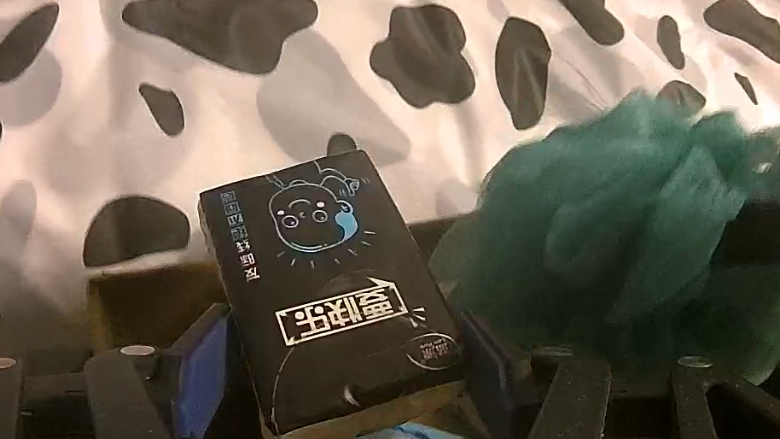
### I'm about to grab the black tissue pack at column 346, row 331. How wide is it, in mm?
47 millimetres

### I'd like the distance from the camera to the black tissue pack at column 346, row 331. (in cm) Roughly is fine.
14 centimetres

